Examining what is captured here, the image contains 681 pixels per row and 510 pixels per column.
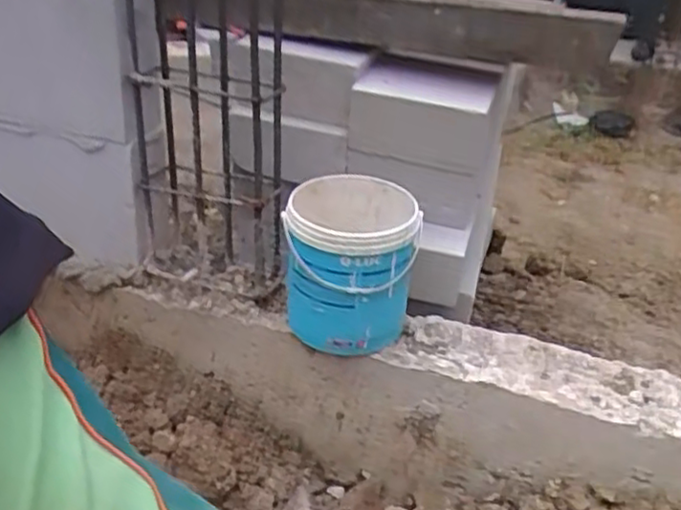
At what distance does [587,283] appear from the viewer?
1606mm

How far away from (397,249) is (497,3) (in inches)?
14.40

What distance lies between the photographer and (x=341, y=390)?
989 mm

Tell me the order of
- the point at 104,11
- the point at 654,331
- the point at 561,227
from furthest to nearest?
the point at 561,227, the point at 654,331, the point at 104,11

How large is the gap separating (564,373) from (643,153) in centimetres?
182.4

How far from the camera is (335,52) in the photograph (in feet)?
3.413

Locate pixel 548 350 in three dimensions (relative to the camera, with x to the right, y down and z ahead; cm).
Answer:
(29.7, 13.6, 99.1)

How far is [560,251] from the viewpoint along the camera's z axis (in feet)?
6.271

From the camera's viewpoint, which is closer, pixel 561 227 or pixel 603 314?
pixel 603 314

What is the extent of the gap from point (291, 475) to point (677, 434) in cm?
52.2

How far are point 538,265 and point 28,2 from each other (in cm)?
118.3

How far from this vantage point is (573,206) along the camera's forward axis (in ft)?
7.143

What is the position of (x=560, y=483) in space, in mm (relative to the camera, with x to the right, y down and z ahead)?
(295, 306, 928)

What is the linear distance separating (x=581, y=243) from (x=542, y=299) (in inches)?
20.96

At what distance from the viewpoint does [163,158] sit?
1.024 meters

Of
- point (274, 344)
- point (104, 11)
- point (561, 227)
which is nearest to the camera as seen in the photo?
point (104, 11)

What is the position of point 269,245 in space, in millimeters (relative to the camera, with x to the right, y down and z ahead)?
(-110, -14, 1077)

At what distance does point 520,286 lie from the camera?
61.18 inches

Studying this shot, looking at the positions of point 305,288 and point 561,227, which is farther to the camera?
point 561,227

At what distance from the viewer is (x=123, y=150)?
97.7 centimetres

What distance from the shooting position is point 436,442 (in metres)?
0.978

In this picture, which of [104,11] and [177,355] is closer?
[104,11]

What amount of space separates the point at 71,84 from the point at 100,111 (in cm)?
5.1
